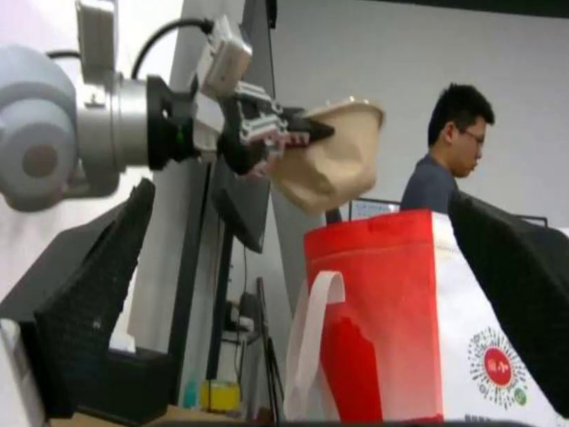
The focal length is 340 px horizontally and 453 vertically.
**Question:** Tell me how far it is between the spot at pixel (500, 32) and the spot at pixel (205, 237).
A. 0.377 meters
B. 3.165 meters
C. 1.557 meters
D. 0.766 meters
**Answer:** B

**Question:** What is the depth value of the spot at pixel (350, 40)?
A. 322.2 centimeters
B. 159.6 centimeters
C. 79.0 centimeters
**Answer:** A

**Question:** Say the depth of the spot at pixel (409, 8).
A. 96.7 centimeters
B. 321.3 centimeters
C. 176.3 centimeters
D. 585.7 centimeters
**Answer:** B

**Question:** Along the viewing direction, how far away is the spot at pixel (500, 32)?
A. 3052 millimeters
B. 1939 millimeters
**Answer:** A

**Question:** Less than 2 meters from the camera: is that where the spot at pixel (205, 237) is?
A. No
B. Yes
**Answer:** B

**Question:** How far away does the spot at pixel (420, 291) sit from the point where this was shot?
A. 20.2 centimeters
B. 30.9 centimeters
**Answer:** B

